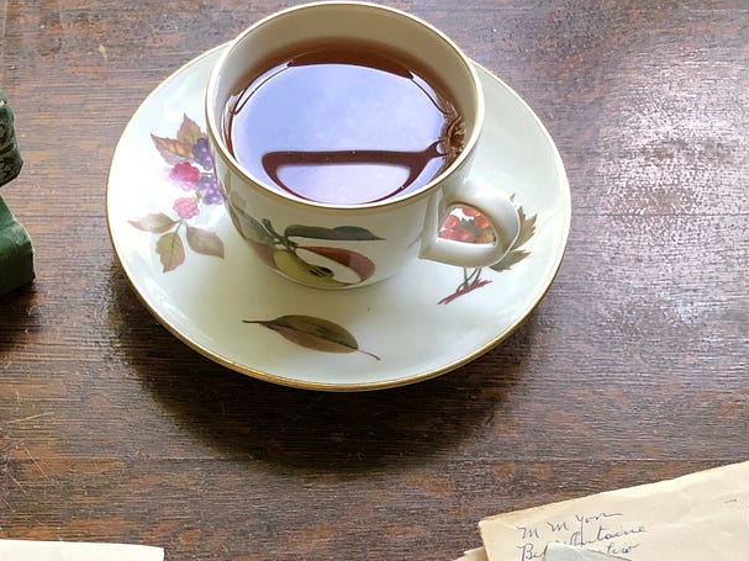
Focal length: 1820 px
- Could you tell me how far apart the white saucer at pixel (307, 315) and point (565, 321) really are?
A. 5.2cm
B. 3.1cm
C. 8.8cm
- C
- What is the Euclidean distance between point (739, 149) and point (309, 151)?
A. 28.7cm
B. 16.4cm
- B
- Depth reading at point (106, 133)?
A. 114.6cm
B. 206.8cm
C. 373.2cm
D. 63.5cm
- D
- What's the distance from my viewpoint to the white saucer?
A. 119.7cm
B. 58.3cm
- B
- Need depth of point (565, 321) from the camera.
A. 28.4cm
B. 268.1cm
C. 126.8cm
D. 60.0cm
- D
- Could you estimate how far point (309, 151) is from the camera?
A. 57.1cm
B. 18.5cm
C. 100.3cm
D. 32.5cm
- A
